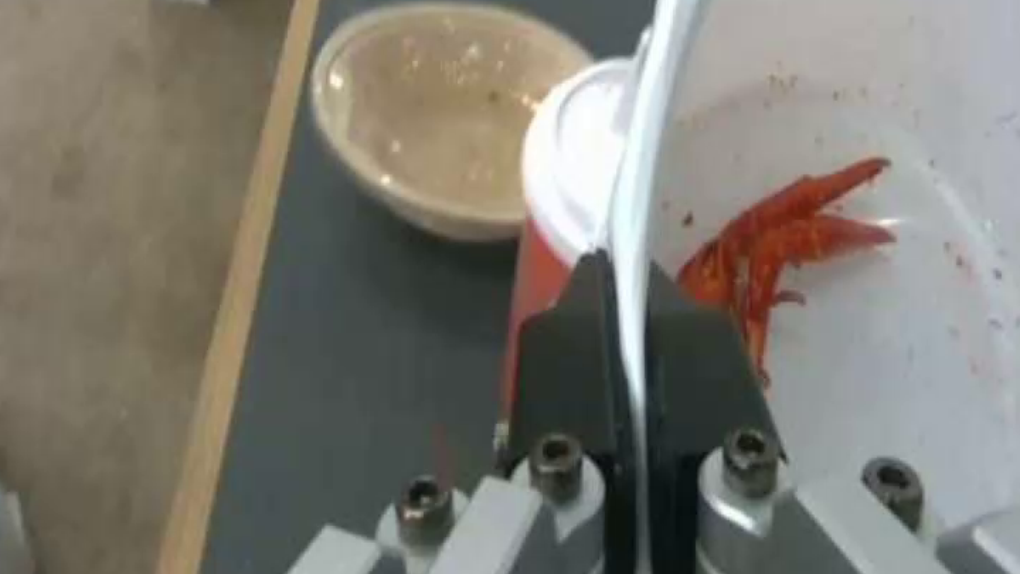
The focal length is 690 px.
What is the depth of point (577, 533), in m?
0.089
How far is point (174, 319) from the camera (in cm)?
119.4
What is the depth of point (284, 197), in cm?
48.3
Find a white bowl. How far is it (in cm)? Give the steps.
Position in the image: (429, 91)
Endpoints: (390, 208), (476, 4)
Size in the image = sqrt((476 - 390)^2 + (208 - 4)^2) = 221 px
True size ≈ 15.3 cm
Distance = focal length * true size / size in the image = 690 * 15.3 / 221 = 47.8 cm
